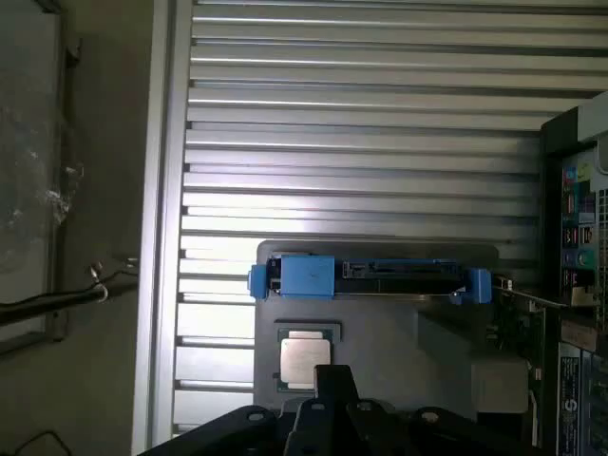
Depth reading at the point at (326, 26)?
0.349 m, roughly.
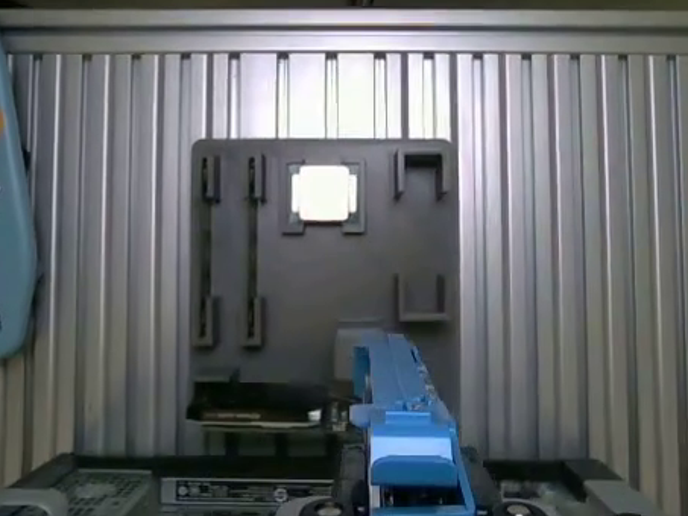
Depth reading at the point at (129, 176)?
0.479 m, roughly.
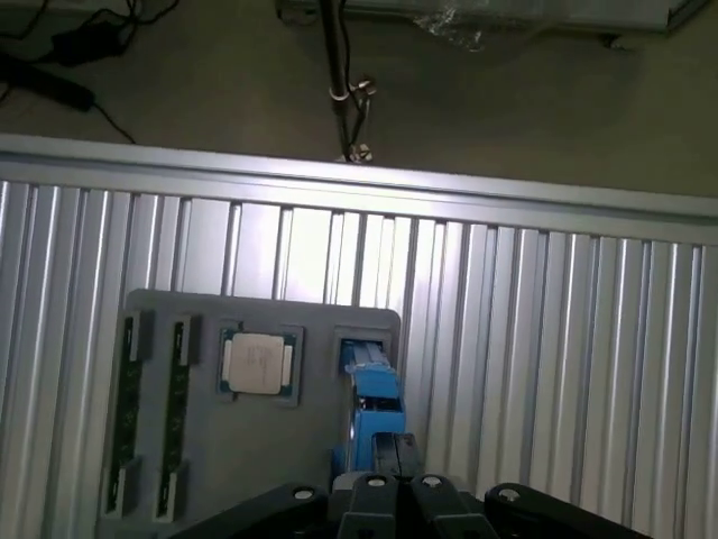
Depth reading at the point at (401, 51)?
1.186 m, roughly.
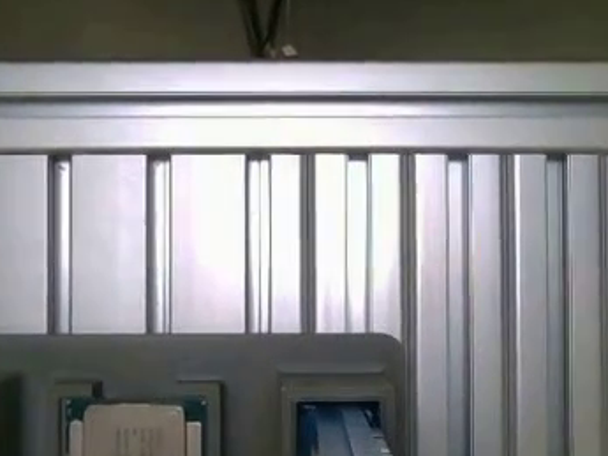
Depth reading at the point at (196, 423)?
0.248 m, roughly.
